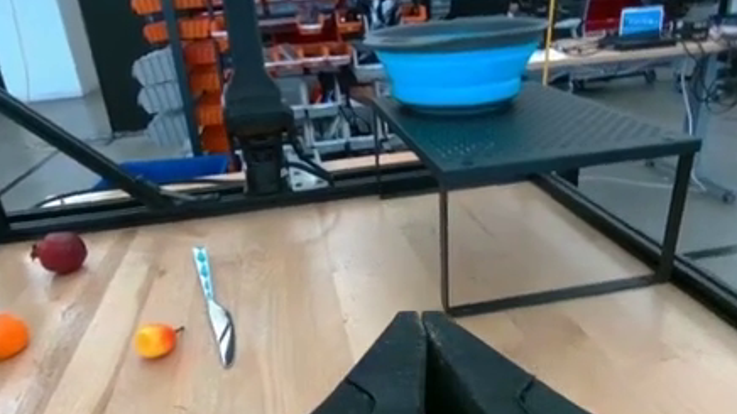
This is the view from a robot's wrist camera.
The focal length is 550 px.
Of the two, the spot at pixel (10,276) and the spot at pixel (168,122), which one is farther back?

spot at pixel (168,122)

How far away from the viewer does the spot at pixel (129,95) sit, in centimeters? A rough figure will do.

392

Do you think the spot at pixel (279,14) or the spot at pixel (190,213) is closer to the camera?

spot at pixel (190,213)

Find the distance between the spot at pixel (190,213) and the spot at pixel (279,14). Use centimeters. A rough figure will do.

172

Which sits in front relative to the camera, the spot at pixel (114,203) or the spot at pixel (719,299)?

spot at pixel (719,299)

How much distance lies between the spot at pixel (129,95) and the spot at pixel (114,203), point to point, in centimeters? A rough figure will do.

354

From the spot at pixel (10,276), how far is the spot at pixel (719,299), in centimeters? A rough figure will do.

72

